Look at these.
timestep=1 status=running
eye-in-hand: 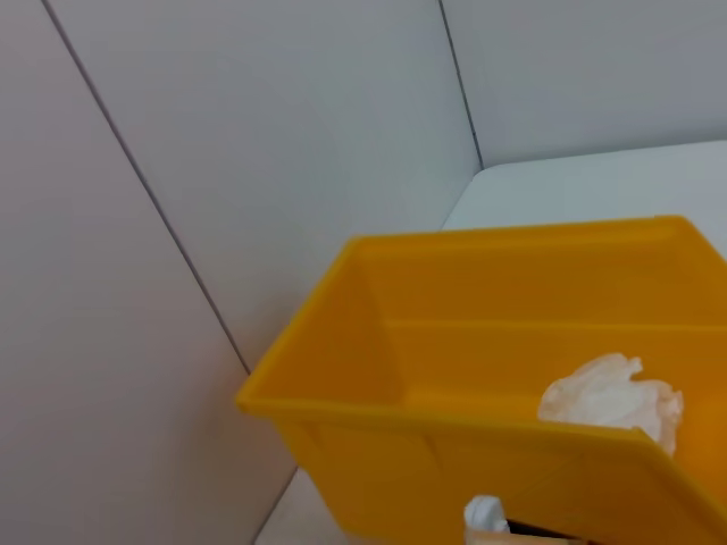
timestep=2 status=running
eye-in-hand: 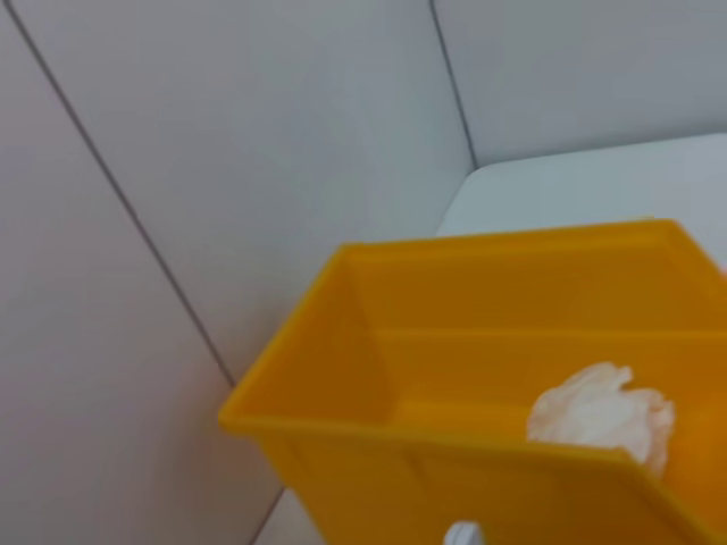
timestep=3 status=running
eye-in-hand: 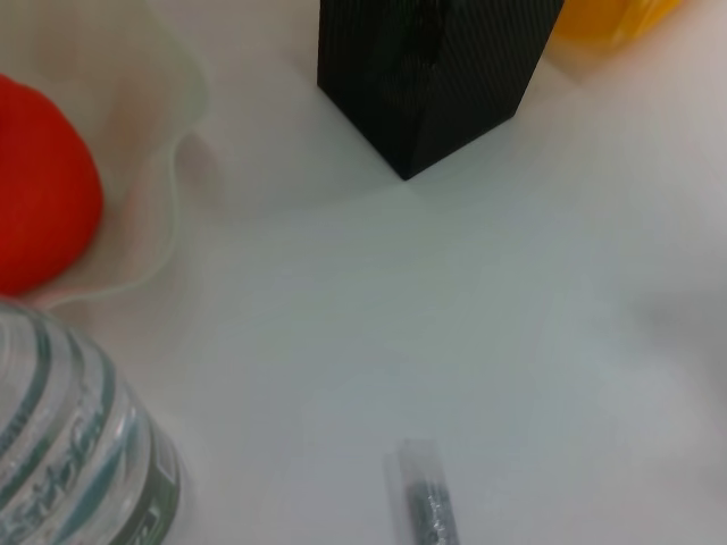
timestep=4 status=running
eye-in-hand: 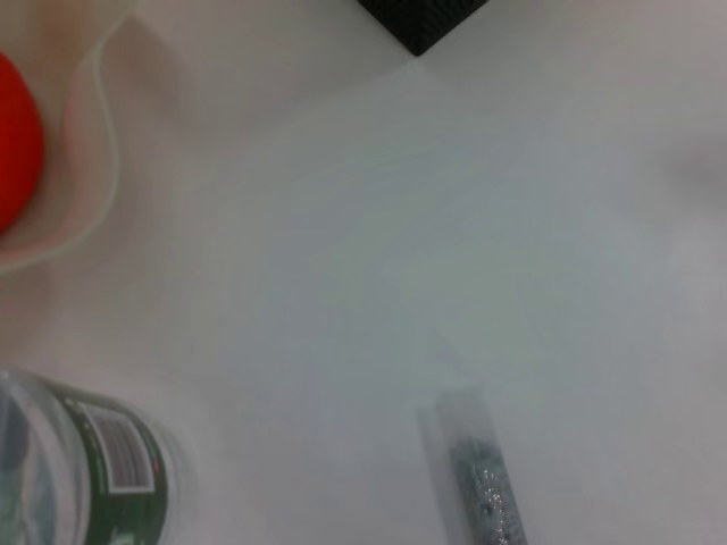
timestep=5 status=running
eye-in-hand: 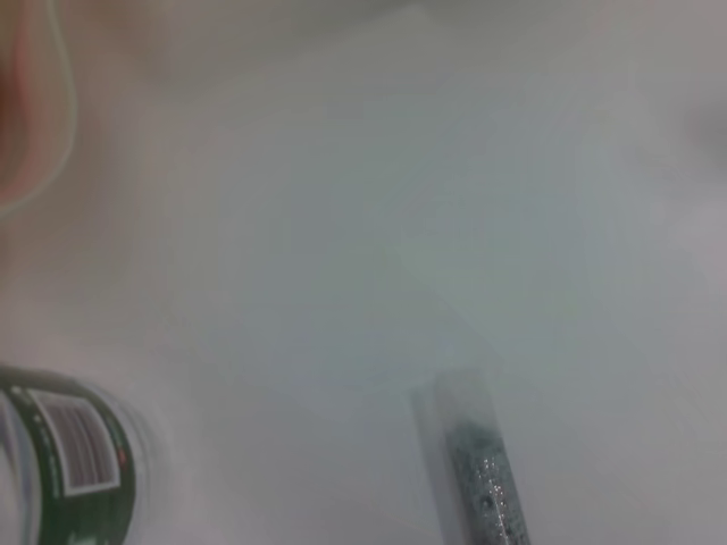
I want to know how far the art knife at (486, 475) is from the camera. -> ~183 millimetres
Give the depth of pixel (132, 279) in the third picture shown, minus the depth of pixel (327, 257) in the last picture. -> 79 millimetres
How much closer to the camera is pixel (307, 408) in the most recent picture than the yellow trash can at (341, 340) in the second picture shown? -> 201 millimetres
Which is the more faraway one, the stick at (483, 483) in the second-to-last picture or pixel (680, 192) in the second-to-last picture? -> pixel (680, 192) in the second-to-last picture
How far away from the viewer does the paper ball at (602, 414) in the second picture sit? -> ~322 millimetres
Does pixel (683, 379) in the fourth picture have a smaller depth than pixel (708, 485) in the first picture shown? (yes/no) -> yes
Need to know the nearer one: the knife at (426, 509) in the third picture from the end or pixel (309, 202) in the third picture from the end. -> the knife at (426, 509) in the third picture from the end
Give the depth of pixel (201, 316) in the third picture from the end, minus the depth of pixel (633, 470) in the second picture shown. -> 51 millimetres
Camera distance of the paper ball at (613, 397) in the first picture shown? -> ~331 millimetres
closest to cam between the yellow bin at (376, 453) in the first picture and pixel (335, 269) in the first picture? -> the yellow bin at (376, 453) in the first picture
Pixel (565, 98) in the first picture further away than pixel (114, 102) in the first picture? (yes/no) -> yes
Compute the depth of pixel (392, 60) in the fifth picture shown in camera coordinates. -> ~219 millimetres
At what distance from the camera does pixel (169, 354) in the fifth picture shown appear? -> ~196 millimetres
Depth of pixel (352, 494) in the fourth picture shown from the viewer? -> ~205 millimetres
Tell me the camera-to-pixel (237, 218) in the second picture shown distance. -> ~402 millimetres
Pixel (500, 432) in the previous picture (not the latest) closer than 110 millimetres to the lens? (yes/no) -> no
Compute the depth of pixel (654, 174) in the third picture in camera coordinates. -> ~335 millimetres
